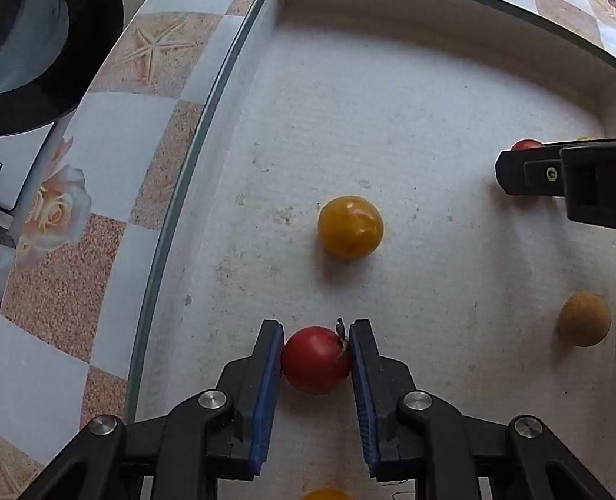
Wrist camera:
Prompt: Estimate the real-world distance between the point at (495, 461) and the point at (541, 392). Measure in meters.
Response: Around 0.086 meters

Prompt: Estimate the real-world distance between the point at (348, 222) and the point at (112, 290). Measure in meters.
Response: Around 0.099 meters

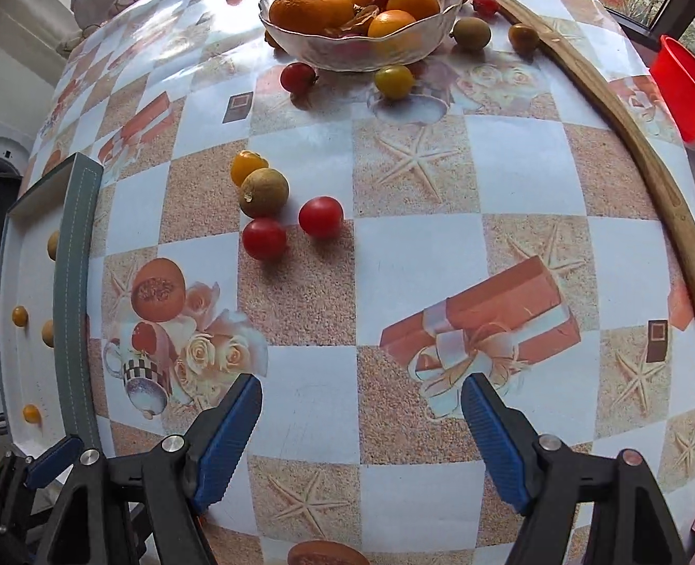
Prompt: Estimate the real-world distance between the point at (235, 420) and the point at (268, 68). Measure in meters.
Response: Around 0.221 meters

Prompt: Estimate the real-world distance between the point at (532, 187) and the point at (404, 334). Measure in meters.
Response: Around 0.105 meters

